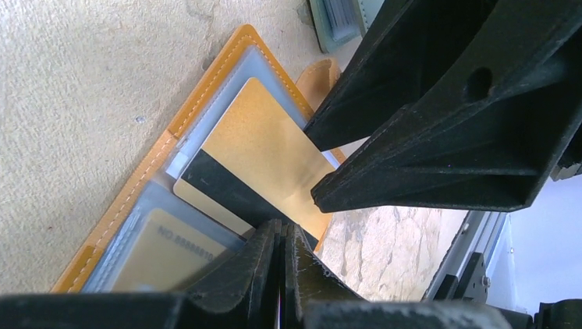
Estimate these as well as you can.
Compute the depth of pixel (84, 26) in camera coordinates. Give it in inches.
Close to 4.1in.
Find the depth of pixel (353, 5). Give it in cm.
Looks like 16.7cm.
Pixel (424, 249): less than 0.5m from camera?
yep
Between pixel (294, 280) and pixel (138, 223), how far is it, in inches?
They're about 2.3in apart.
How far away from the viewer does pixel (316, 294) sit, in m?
It's roughly 0.072m from the lens.
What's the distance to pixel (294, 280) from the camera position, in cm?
Its depth is about 8.2cm.
